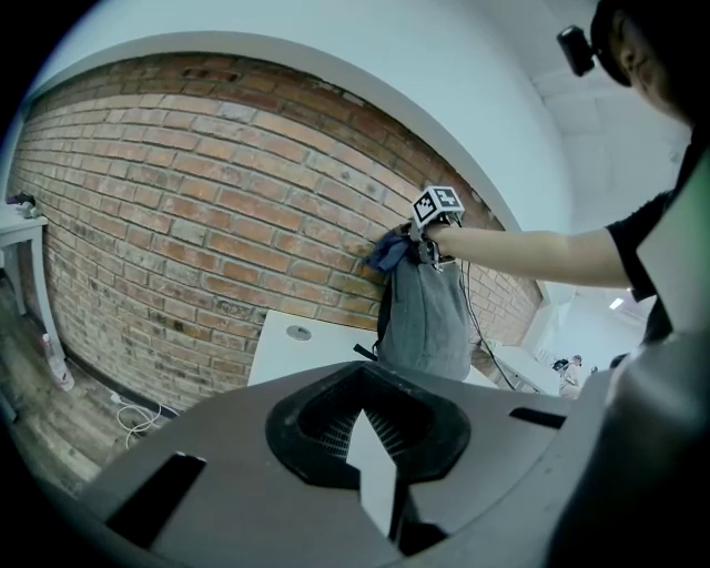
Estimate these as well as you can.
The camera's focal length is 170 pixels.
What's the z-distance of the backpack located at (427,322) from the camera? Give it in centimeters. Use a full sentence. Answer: The backpack located at (427,322) has a depth from the camera of 34.8 cm.
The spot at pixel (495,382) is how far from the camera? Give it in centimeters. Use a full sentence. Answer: The distance between the lens and the spot at pixel (495,382) is 159.5 cm.
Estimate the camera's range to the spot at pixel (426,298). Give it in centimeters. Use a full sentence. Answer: The z-distance from the camera to the spot at pixel (426,298) is 38.2 cm.
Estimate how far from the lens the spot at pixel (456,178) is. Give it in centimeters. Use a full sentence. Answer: Seen from the camera, the spot at pixel (456,178) lies at a depth of 54.0 cm.
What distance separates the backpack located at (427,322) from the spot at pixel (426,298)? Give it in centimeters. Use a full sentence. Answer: The direct distance between the backpack located at (427,322) and the spot at pixel (426,298) works out to 6.0 cm.
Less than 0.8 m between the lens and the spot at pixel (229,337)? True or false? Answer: True.
